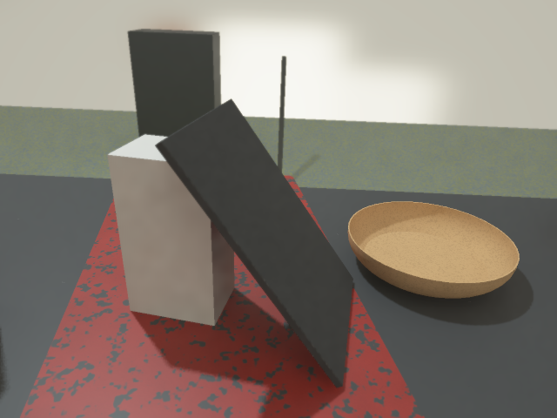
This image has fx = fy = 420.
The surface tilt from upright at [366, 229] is 45°.
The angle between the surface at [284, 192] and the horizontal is 53°.
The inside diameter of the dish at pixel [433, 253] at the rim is 13 centimeters.
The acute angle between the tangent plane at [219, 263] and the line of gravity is 0°.
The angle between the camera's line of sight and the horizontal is 26°.
